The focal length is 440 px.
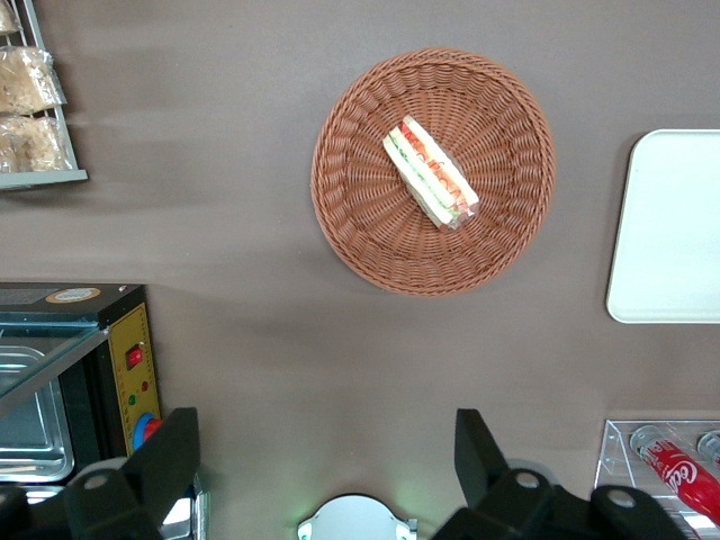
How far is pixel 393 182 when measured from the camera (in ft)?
1.86

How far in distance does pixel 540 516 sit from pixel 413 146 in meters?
0.46

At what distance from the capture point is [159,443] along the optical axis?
0.12 metres

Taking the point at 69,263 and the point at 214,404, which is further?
the point at 214,404

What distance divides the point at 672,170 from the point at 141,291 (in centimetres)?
73.6

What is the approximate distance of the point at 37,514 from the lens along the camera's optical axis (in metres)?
0.10

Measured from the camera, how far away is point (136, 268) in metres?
0.61

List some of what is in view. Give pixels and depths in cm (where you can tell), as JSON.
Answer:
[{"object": "flat cream-beige rectangular tray", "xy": [672, 232], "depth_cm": 59.5}, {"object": "clear-wrapped triangular white-bread sandwich", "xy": [430, 172]}, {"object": "round reddish-brown wicker basket", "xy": [361, 225], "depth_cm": 58.4}]

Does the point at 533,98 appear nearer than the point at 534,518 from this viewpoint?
No

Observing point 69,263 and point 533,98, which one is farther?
point 69,263

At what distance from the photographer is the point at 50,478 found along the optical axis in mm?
563

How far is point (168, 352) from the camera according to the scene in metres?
0.65

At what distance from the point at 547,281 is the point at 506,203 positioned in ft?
0.44

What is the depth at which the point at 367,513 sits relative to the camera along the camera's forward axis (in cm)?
68.1

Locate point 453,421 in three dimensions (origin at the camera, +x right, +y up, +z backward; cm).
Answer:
(14.2, -22.7, -68.1)

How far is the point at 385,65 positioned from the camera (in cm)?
48.9

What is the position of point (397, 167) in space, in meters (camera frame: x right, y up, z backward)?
(0.041, 0.128, -0.514)

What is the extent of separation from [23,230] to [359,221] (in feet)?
1.52
